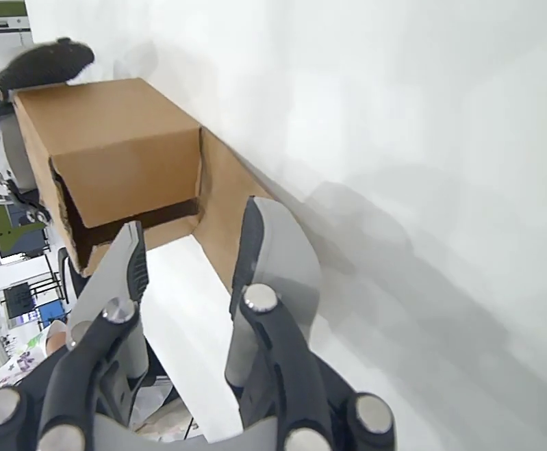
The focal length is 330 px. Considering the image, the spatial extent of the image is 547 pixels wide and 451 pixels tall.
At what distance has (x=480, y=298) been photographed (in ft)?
0.312

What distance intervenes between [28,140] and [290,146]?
149mm

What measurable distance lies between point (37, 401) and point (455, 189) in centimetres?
11.3

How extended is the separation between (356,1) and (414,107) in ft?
0.112

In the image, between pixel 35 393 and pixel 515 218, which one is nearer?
pixel 35 393

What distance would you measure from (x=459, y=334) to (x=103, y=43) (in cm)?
29.2

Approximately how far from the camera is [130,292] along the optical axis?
91 mm

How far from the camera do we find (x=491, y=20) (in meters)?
0.074

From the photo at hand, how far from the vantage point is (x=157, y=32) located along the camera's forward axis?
0.175 m

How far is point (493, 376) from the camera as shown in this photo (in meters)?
0.099

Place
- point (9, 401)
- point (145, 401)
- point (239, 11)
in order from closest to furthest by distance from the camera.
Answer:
point (9, 401) → point (239, 11) → point (145, 401)

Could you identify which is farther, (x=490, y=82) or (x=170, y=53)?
(x=170, y=53)

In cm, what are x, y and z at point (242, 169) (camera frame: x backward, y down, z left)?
(-15.1, -2.7, 1.4)

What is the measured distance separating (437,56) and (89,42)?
293 millimetres

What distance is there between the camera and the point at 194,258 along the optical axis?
9.16 inches

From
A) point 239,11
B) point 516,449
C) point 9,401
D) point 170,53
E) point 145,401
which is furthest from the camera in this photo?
point 145,401

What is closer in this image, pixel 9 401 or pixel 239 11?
pixel 9 401

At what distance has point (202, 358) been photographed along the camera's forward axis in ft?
0.945

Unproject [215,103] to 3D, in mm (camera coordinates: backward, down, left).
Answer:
(-156, -61, 28)

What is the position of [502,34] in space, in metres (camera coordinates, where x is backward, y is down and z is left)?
(-0.074, -0.040, -0.048)

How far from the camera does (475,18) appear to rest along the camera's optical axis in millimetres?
76

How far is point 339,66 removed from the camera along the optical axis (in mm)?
103
